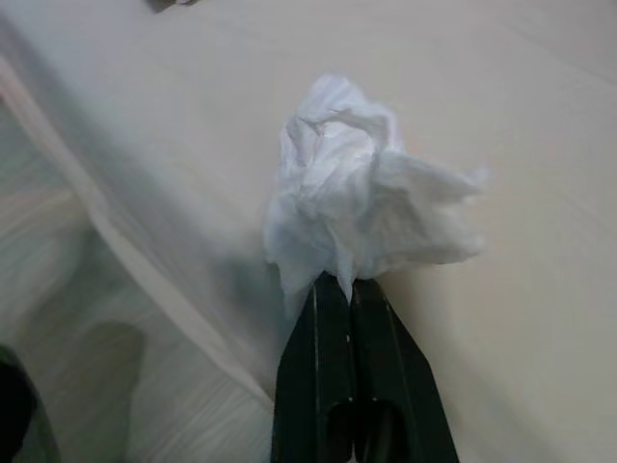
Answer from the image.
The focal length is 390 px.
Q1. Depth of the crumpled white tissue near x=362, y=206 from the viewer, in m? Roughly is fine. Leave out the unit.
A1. 0.09

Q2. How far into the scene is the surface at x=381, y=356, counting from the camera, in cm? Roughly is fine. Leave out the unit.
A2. 7

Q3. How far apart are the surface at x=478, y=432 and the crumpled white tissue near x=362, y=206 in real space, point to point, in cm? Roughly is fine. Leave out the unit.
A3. 6

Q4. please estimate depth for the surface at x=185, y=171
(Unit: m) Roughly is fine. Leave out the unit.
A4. 0.14

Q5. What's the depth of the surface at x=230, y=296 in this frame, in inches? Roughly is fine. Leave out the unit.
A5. 5

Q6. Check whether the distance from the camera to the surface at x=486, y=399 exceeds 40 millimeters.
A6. yes

